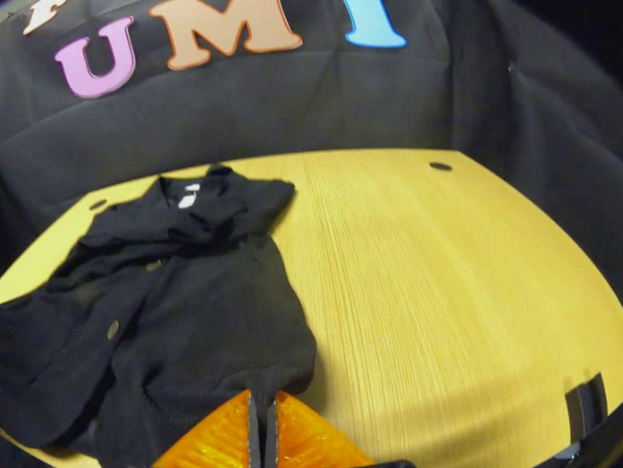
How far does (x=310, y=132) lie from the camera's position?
81.4 centimetres

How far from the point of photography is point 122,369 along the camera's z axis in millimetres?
174

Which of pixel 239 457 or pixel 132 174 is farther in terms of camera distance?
pixel 132 174

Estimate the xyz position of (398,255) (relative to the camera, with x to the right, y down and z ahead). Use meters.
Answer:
(0.102, 0.024, 0.335)

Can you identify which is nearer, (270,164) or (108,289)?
(108,289)

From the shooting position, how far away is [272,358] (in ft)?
0.63

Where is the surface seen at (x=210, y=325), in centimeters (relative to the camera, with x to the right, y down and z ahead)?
(-8.4, 8.5, 22.6)

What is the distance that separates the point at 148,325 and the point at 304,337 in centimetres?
14.3

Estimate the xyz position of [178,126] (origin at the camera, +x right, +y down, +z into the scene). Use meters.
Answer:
(-0.364, -0.384, 0.763)

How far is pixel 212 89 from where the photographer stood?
71.2 cm

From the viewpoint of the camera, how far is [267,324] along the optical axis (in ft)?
0.74

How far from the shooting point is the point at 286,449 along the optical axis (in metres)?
0.08

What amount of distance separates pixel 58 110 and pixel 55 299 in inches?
33.24

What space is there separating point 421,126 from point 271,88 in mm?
436

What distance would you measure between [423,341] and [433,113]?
0.80 metres

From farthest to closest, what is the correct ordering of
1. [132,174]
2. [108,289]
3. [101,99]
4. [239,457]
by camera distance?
1. [132,174]
2. [101,99]
3. [108,289]
4. [239,457]

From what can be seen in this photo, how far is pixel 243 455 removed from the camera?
70mm

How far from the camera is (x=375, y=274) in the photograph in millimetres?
305

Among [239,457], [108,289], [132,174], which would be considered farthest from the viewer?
[132,174]

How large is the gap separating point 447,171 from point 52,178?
4.078ft

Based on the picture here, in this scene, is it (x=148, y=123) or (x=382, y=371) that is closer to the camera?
(x=382, y=371)

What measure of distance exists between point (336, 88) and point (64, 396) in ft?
2.95

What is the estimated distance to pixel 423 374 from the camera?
18.9 cm
